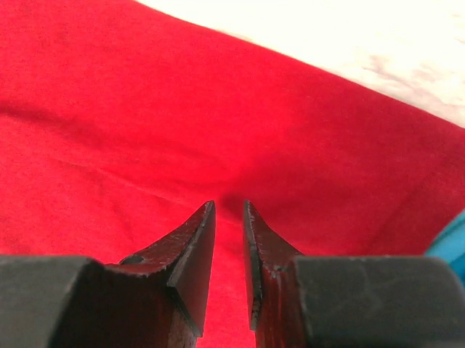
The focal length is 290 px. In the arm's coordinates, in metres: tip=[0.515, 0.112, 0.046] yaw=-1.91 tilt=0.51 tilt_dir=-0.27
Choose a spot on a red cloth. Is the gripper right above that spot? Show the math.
Red cloth: pixel (141, 115)
Going straight down, the gripper lands at: (231, 191)
Gap right in the picture ≈ -0.048 m
Gap up in the picture ≈ 0.045 m
Picture right, in the arm's axes = (cos(yaw), sin(yaw)) = (cos(-1.91), sin(-1.91)) = (-0.333, -0.943)
Picture up, in the arm's axes = (-sin(yaw), cos(yaw)) = (0.943, -0.333)
Move = gap right × picture right + gap up × picture up = -0.048 × (-0.333, -0.943) + 0.045 × (0.943, -0.333) = (0.058, 0.030) m
Target = tip + move = (0.515, 0.112) + (0.058, 0.030) = (0.573, 0.142) m
Distance to move = √(0.058² + 0.030²) = 0.065 m
Lined up (within 0.02 m)? 0.065 ≥ 0.02, so no
